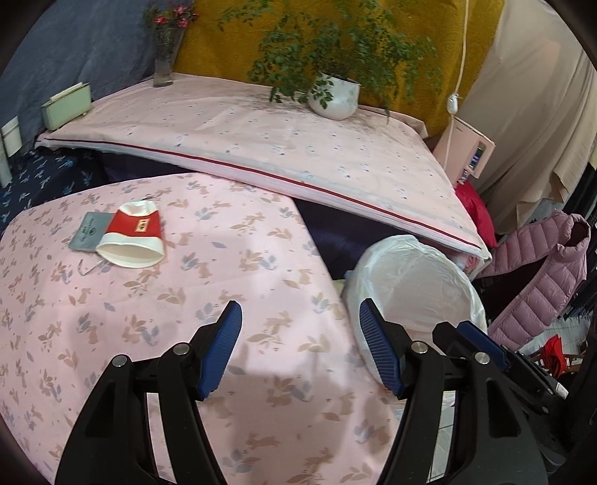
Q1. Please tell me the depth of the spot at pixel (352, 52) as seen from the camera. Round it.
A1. The spot at pixel (352, 52) sits about 52cm away.

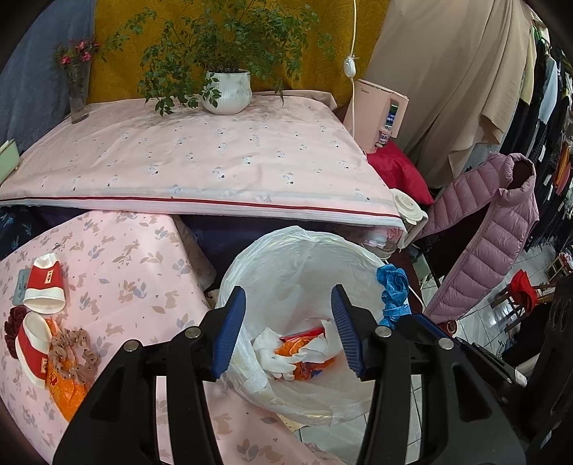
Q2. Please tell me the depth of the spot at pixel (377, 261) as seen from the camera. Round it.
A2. The spot at pixel (377, 261) sits about 30cm away.

